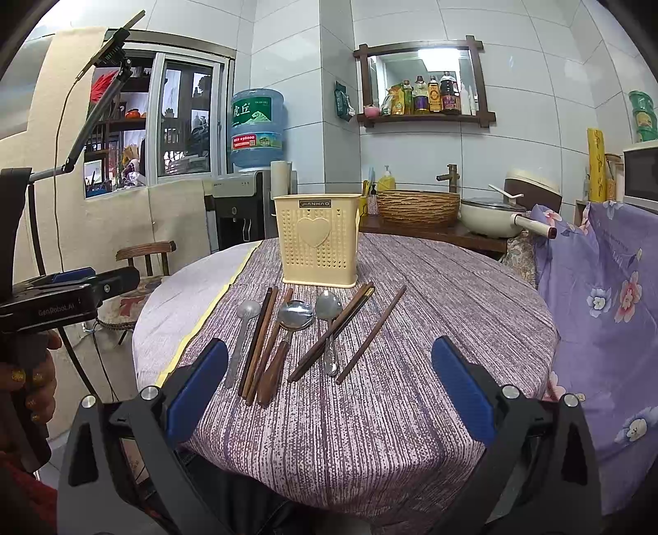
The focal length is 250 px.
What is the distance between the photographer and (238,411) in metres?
0.180

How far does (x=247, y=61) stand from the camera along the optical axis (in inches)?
42.70

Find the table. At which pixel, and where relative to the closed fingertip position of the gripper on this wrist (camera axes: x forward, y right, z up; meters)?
(411, 391), offset (0.071, 0.075, -0.076)

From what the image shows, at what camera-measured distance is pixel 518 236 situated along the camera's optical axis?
0.727 meters

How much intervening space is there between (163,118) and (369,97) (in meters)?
1.126

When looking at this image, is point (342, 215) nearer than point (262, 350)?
No

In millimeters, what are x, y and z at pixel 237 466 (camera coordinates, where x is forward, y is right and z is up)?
(133, -66, -146)

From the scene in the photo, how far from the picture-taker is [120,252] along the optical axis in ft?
2.346

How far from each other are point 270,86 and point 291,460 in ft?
4.943

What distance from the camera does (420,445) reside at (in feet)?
0.471

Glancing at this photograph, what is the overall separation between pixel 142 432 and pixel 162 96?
53.62 inches

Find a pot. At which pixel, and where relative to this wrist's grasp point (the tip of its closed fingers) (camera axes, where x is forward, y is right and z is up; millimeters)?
(490, 216), offset (614, 565, 212)

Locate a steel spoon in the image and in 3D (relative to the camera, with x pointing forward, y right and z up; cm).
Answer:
(328, 306), at (33.8, 0.1, -5.4)

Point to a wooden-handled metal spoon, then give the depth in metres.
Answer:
[288, 338], 0.289 metres

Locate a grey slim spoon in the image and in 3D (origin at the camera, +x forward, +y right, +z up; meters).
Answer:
(244, 331), at (0.302, -0.107, -0.082)

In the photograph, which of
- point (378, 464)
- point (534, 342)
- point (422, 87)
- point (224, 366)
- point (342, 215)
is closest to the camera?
point (224, 366)

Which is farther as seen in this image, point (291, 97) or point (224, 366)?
point (291, 97)

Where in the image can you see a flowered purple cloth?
[609,329]

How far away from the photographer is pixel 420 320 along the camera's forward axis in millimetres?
316

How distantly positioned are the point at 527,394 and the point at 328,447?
7.52 inches

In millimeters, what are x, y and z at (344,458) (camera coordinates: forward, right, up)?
(139, 12, -134)

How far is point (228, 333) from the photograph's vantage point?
0.297 m

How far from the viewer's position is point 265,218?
105.0cm
